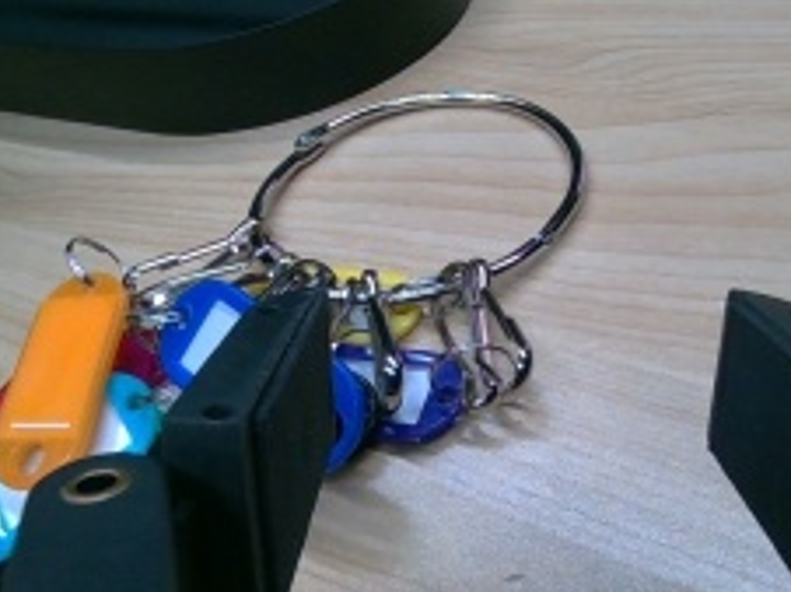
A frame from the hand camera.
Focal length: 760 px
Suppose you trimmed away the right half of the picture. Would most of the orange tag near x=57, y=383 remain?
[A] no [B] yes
[B] yes
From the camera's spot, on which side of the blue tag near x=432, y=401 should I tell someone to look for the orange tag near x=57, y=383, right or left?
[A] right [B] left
[B] left
